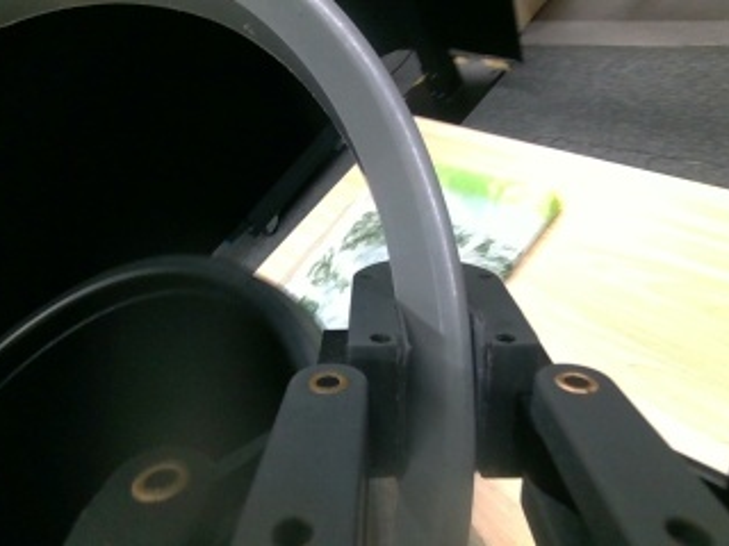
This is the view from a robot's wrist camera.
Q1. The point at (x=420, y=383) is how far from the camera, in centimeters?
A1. 8.5 centimeters.

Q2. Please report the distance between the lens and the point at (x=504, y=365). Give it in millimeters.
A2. 78 millimeters.

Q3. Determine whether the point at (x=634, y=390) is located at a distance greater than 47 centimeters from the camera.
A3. No.

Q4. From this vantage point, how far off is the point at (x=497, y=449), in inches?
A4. 3.2 inches.

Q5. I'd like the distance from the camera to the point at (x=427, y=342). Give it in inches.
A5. 3.4 inches.

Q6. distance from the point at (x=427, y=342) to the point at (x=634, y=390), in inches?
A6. 12.9 inches.

